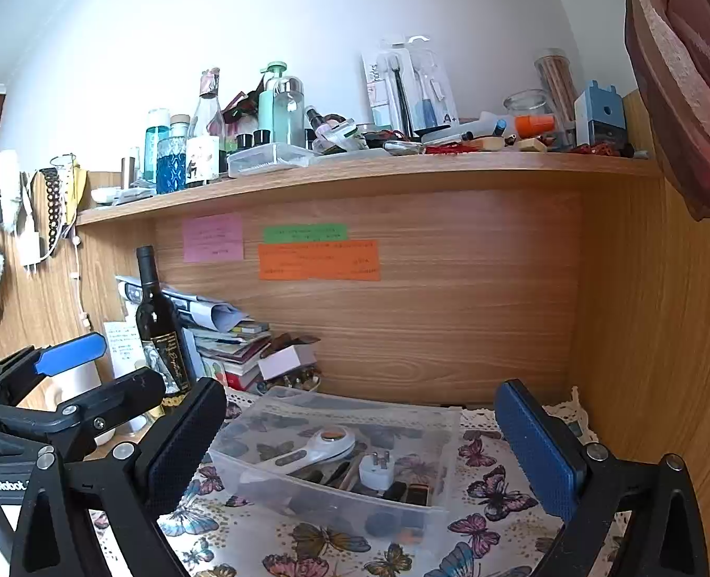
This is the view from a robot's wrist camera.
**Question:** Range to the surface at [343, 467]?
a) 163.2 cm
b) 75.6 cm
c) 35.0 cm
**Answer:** c) 35.0 cm

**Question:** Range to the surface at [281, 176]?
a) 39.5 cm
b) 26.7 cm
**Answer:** b) 26.7 cm

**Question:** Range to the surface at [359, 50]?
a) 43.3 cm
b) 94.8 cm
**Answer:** a) 43.3 cm

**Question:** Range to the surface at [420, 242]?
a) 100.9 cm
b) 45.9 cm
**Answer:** b) 45.9 cm

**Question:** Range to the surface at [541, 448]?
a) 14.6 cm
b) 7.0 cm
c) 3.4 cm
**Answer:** b) 7.0 cm

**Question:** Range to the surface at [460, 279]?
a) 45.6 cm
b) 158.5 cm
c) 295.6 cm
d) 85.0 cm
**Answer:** a) 45.6 cm

